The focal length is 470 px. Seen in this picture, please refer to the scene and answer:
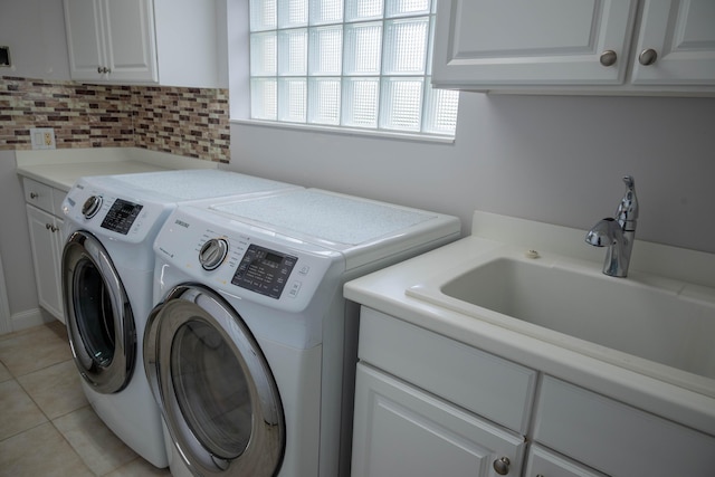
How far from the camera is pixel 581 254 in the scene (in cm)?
137

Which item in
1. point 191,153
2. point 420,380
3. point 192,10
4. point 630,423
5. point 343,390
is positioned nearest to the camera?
point 630,423

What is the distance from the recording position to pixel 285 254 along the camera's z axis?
114 cm

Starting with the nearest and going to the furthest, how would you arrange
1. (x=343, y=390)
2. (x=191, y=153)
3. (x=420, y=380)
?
(x=420, y=380) → (x=343, y=390) → (x=191, y=153)

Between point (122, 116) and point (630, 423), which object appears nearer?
point (630, 423)

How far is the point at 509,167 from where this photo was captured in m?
1.48

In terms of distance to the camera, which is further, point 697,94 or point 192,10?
point 192,10

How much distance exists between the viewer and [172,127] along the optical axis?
271 cm

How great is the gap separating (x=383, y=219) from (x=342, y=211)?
157 millimetres

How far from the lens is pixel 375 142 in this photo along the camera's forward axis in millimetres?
1807

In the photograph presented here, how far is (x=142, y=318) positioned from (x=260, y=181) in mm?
783

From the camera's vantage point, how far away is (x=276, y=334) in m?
1.13

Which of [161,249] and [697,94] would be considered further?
[161,249]

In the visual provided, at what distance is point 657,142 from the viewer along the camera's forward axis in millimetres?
1221

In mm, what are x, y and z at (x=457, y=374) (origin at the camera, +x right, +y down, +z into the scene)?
(210, 286, 995)

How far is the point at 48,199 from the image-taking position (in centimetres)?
235

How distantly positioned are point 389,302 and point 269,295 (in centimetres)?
28

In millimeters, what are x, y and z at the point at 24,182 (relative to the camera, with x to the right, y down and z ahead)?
(-1797, -301, 2553)

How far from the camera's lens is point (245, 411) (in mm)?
1346

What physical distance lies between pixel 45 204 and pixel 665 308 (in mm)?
2673

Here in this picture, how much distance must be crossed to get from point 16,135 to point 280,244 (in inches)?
86.6

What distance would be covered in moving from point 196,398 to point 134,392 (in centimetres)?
31

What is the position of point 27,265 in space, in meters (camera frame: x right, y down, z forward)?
(-1.87, 0.15, 2.68)
